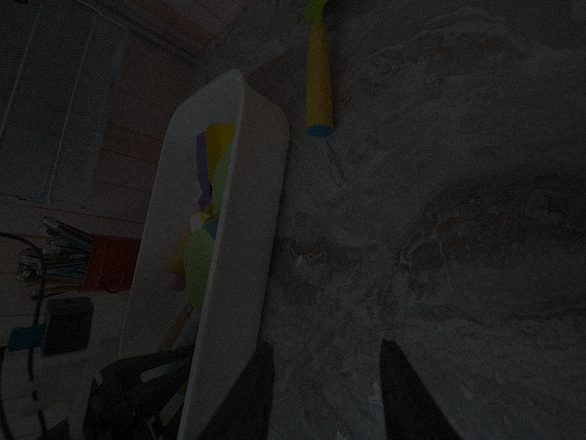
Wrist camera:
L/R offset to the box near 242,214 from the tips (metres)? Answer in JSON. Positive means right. {"right_m": -0.079}
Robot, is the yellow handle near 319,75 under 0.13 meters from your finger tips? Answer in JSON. {"value": false}
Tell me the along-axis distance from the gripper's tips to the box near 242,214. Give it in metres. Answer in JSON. {"value_m": 0.149}
